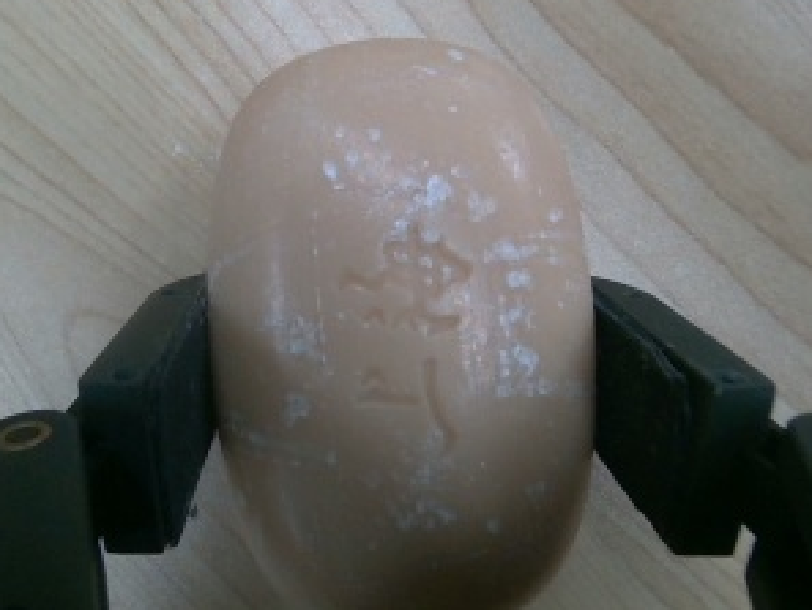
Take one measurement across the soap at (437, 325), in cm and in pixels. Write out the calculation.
Real size ≈ 4.9 cm
Edges: (212, 330), (592, 322)
Apparent size = √((592 − 212)² + (330 − 322)²) = 380 px
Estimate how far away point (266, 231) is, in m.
0.07
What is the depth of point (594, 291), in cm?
10.2
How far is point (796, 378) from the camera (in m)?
0.10
